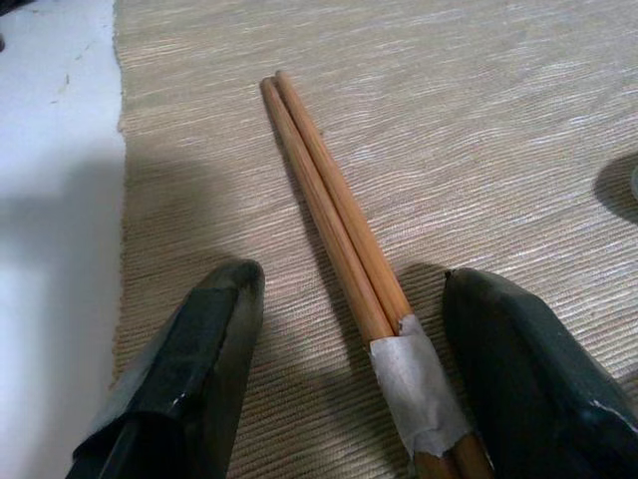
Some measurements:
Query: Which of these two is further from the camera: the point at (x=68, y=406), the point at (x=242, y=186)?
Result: point at (x=242, y=186)
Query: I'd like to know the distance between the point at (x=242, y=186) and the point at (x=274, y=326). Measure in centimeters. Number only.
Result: 5.5
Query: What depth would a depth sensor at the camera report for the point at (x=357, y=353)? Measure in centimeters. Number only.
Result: 10.0
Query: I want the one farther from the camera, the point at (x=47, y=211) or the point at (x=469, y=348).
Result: point at (x=47, y=211)
